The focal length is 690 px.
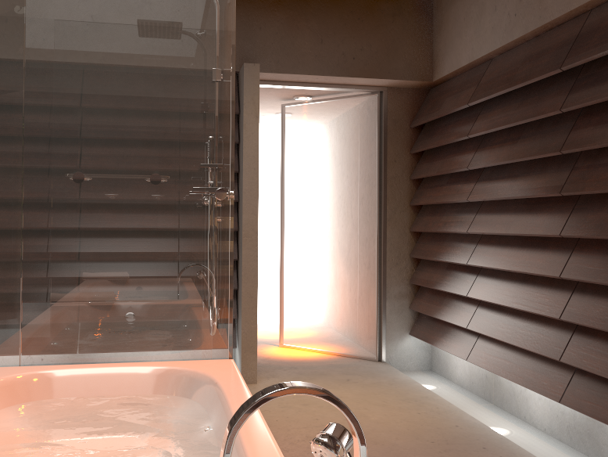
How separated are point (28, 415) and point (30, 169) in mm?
848

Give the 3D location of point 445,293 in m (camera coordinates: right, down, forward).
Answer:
(0.94, 0.44, 4.63)

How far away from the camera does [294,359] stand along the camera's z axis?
5125 millimetres

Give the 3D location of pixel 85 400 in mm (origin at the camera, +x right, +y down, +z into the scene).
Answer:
(-718, 564, 2303)

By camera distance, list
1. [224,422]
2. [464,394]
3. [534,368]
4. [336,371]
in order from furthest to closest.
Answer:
1. [336,371]
2. [464,394]
3. [534,368]
4. [224,422]

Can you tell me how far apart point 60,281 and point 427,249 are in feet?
9.53

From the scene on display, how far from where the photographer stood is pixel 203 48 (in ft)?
8.39

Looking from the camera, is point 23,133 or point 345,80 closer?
point 23,133

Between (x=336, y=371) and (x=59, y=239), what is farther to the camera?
(x=336, y=371)

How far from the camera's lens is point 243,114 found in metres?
4.32

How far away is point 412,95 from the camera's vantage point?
5061 millimetres

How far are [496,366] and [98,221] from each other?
233 centimetres

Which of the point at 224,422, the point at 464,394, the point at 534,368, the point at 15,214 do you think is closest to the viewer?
the point at 224,422

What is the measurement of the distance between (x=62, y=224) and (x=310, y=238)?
3.12 metres

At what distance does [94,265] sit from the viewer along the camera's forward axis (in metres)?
2.49

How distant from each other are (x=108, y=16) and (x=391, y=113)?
113 inches

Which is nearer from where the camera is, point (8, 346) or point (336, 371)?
point (8, 346)

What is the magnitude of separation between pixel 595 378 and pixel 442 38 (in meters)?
2.56

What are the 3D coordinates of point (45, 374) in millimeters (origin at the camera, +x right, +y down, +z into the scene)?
(-866, 489, 2349)

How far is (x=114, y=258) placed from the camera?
2.50m

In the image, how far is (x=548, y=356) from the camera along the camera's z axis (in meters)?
3.23

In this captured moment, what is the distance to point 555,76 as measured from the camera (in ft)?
11.1

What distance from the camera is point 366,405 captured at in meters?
3.84
